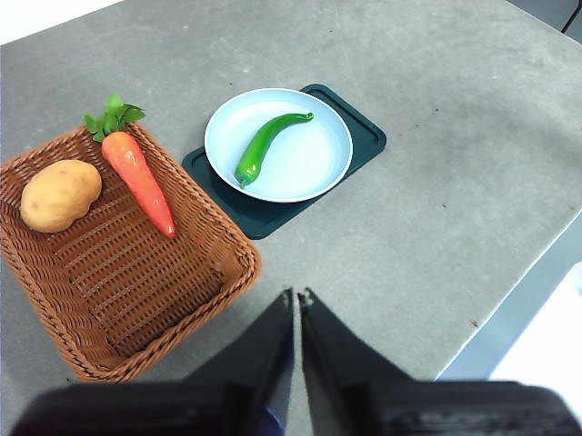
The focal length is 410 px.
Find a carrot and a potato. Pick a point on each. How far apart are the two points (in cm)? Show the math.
Carrot: at (138, 181), depth ≈ 47.8 cm
Potato: at (60, 195), depth ≈ 44.2 cm
Gap in the image plane ≈ 7.2 cm
Depth gap = 47.8 - 44.2 = 3.6 cm
Total distance = sqrt(gap in the image plane^2 + depth gap^2) = sqrt(7.2^2 + 3.6^2) = 8.0 cm
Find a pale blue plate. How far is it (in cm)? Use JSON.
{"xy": [320, 173], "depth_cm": 56.9}
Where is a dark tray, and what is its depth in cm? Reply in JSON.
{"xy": [359, 133], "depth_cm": 61.6}
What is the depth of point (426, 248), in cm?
52.3
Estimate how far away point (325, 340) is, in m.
0.095
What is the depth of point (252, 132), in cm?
59.6
